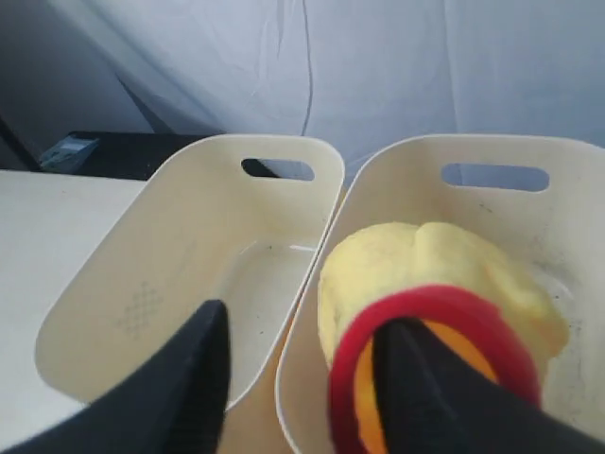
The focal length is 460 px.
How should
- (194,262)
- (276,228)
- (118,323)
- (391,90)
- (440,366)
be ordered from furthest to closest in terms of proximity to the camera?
(391,90)
(276,228)
(194,262)
(118,323)
(440,366)

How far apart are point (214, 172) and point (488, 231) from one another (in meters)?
0.255

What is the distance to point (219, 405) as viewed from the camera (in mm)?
101

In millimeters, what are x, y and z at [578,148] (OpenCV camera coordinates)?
(181, -39, 308)

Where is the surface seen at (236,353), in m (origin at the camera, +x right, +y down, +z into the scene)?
(-0.059, 0.135, 0.434)

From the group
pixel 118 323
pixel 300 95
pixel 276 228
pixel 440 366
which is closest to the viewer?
pixel 440 366

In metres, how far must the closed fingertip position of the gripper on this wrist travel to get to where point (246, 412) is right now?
0.161

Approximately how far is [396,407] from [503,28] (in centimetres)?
45.8

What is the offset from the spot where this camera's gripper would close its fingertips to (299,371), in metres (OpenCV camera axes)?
(0.000, 0.059, 0.141)

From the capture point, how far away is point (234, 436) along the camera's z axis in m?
0.264

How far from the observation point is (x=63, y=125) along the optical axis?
47.15 inches

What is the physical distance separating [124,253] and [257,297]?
0.141 m

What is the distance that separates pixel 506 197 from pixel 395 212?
84mm

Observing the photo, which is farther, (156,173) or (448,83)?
(448,83)

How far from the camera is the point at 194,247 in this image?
45.9 cm

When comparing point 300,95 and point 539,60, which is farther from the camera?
point 300,95

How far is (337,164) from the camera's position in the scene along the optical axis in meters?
0.370

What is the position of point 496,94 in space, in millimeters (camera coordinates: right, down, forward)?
(214, -124, 513)

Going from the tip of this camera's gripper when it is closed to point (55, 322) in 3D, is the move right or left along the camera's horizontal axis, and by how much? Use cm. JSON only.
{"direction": "left", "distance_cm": 17.2}

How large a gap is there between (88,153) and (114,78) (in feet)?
0.860

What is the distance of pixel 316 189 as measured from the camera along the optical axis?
1.410 ft

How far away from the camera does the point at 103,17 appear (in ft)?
2.557

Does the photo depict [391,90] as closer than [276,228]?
No

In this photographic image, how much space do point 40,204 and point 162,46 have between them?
0.949 ft

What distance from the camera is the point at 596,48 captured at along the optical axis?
0.438 meters

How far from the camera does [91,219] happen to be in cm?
62.6

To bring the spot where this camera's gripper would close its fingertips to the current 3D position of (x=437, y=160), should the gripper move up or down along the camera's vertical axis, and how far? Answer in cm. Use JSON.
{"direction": "up", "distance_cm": 6.9}
